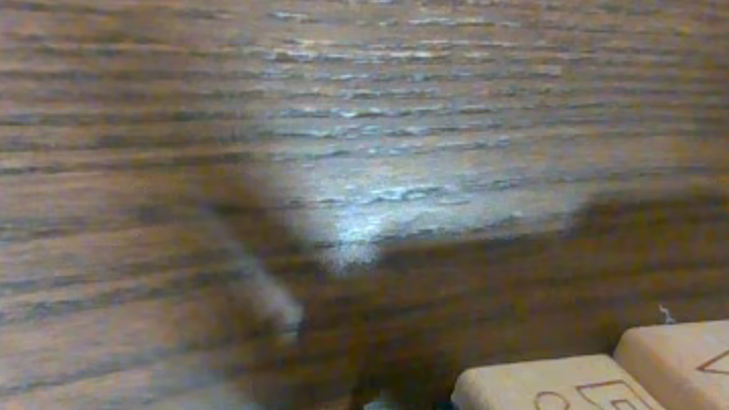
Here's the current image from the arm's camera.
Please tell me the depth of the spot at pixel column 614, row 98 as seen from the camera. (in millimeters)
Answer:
85
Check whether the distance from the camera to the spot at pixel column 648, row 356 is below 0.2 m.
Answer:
Yes.
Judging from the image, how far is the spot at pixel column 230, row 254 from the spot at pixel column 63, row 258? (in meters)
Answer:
0.017
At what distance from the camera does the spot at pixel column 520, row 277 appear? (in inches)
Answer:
3.7
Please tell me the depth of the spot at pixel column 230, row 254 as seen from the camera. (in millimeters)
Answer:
75
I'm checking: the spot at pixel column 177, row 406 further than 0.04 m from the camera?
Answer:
Yes.
